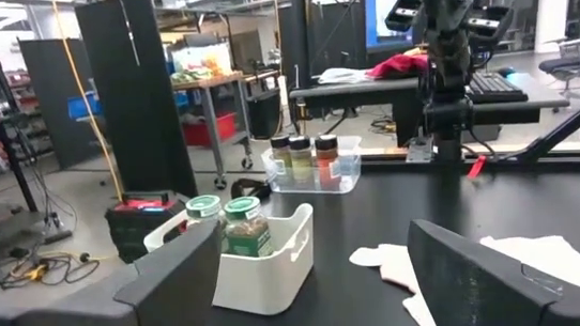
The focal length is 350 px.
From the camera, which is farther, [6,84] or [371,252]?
[6,84]

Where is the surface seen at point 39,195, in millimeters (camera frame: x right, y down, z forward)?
(-2415, 310, 3258)

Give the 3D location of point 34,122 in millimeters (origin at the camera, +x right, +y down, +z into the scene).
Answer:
(-3488, -554, 4653)

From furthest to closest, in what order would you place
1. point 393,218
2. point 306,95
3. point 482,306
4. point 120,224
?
point 120,224
point 306,95
point 393,218
point 482,306

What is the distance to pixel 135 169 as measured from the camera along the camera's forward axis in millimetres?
3248

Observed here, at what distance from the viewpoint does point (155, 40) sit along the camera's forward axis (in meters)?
2.60

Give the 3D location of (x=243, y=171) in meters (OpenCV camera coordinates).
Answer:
(-0.479, 0.091, 3.563)

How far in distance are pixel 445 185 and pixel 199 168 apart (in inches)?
128.72

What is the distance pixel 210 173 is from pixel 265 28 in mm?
2817

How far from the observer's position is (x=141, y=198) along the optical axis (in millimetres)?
2127

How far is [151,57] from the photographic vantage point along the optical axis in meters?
2.68

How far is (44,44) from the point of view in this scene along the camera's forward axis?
4211 mm

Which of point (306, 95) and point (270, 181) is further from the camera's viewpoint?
point (306, 95)

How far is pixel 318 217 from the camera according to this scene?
0.60m

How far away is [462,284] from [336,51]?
1344 mm

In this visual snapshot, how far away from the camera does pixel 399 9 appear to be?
608 millimetres

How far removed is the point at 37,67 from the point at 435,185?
202.70 inches

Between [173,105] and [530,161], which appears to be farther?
[173,105]

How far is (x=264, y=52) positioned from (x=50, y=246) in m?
3.96

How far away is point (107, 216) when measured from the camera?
2.07 meters

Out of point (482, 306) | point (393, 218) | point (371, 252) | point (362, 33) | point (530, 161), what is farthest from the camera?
point (362, 33)

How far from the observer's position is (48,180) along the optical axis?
14.532ft

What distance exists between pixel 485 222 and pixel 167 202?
1801 millimetres
